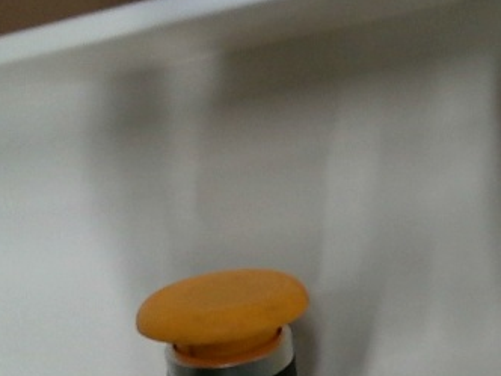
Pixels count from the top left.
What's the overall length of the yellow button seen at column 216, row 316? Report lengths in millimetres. 36 mm
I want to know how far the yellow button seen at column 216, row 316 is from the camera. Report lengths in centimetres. 12.2 cm
